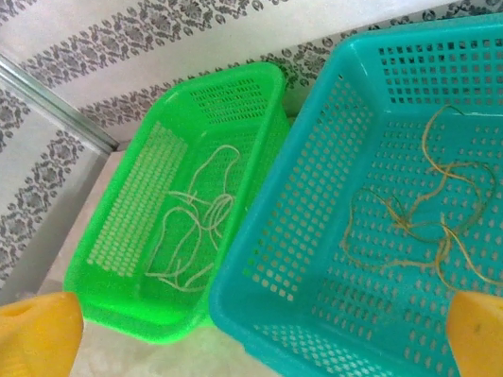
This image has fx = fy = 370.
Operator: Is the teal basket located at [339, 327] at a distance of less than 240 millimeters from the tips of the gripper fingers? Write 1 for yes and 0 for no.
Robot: 0
